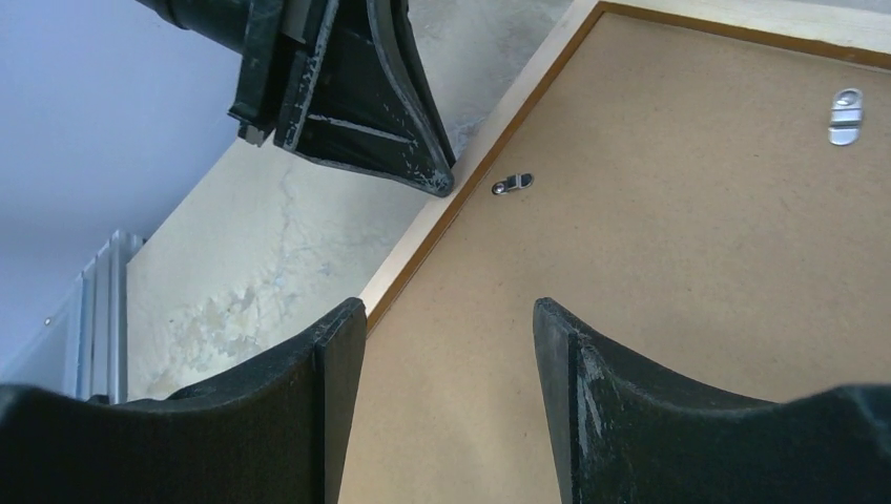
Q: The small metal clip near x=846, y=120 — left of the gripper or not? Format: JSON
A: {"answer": false}
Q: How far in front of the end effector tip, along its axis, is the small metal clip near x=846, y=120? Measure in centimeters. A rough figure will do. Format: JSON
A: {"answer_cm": 6}
